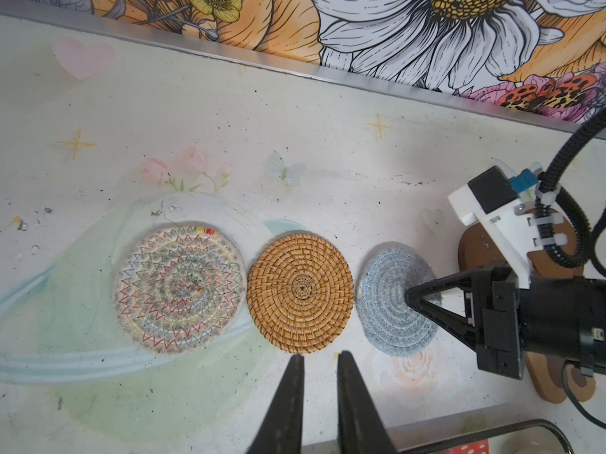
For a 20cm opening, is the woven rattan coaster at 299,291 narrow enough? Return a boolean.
true
